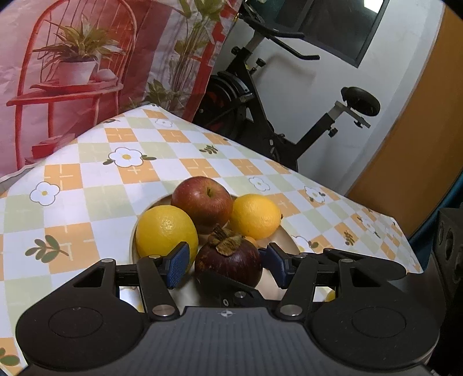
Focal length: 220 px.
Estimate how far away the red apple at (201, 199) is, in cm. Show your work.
Actual size ≈ 6.1 cm
Endpoints: (183, 181), (224, 224)
Apparent size = √((224 − 183)² + (224 − 181)²) = 59 px
Depth = focal length × actual size ÷ apparent size = 220 × 6.1 ÷ 59 = 22.7 cm
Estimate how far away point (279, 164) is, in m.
0.517
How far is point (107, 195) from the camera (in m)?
0.233
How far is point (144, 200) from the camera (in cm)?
25.4
